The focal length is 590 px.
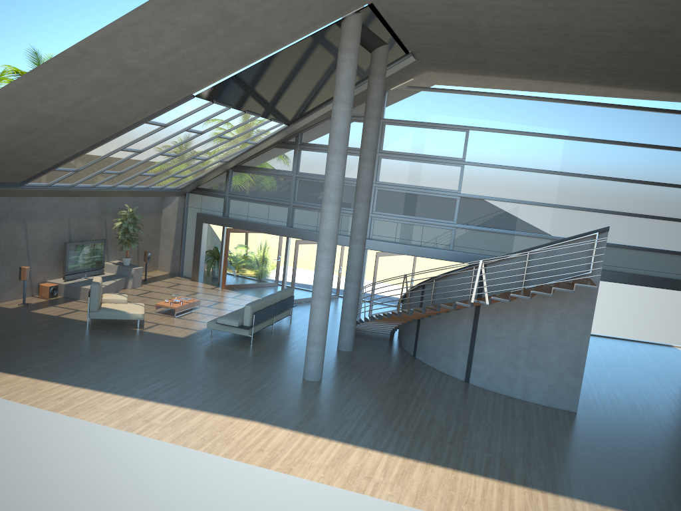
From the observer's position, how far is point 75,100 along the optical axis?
9.95 m

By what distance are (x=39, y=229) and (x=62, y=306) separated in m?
2.19

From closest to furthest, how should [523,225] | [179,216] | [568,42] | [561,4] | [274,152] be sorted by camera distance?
[561,4] → [568,42] → [523,225] → [274,152] → [179,216]

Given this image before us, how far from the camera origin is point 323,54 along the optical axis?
12022mm

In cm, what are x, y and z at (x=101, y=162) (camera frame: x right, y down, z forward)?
(-548, -214, 1352)

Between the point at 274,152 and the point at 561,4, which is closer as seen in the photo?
the point at 561,4

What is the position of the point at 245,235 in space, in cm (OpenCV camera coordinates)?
(-308, -64, 1917)

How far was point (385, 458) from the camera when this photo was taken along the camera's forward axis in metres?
8.63

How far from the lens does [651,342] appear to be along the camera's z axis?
1816cm

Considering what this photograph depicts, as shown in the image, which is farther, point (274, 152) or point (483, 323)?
point (274, 152)

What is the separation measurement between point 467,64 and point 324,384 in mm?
8753

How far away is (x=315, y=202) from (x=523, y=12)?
9.06 metres

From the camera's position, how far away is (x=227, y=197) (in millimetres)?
19082

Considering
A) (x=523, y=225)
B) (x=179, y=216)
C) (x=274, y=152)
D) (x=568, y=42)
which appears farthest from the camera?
(x=179, y=216)

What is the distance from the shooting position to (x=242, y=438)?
877 cm

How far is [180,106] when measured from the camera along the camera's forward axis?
39.0 feet

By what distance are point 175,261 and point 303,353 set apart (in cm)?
891

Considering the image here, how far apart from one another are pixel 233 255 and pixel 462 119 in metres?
8.22

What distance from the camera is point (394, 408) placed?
34.7 ft

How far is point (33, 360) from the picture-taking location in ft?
35.8

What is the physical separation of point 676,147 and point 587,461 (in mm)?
10154

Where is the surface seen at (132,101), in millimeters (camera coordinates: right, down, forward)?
(-3832, -2839, 10875)

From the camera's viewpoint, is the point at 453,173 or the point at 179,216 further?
the point at 179,216
